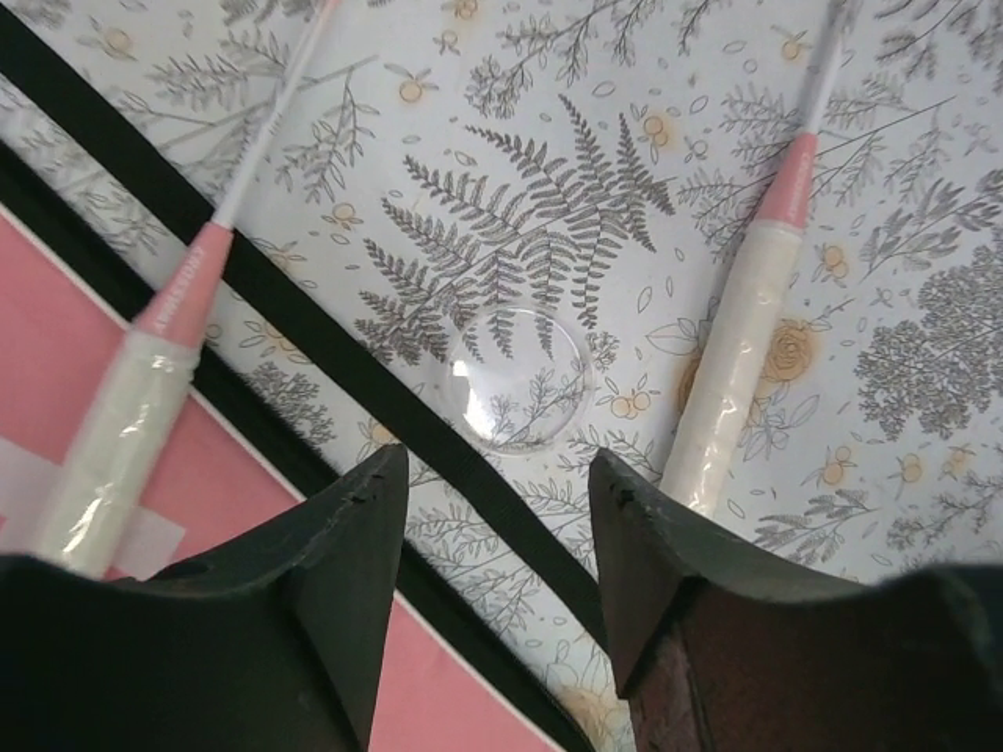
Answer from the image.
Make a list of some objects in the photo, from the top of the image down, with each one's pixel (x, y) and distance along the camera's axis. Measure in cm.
- clear round disc: [517, 379], 26.4 cm
- white and pink screwdriver: [713, 419], 26.3 cm
- white and pink screwdriver: [108, 462], 20.3 cm

